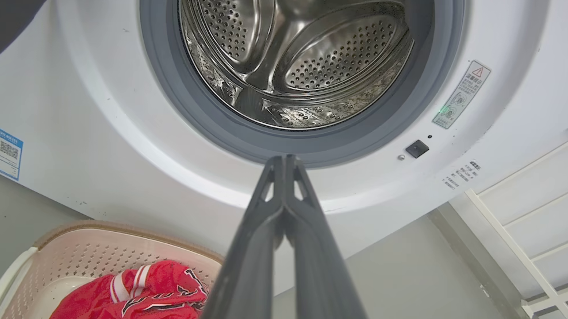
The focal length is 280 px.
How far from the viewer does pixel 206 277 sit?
48.8 cm

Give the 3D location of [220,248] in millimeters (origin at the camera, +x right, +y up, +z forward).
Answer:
(-115, -162, 521)

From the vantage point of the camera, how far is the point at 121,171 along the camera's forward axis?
0.42 metres

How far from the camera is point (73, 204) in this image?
481mm

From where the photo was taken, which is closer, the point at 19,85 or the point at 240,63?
the point at 19,85

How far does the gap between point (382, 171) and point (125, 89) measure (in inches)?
14.17

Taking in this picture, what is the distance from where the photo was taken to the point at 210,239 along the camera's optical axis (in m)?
0.51

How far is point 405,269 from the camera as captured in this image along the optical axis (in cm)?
108.0

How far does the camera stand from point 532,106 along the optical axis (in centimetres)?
29.9

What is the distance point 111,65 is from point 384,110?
343mm

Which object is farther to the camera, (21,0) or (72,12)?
(72,12)

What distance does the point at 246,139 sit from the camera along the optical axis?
39.8 centimetres

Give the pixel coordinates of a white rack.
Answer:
(519, 248)

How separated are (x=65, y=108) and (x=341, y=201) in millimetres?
397

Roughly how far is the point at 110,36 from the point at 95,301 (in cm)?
37.9

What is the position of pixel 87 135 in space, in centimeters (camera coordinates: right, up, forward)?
(-26.6, 3.2, 38.2)

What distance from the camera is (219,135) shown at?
387 mm

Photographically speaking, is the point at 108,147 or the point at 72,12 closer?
the point at 72,12
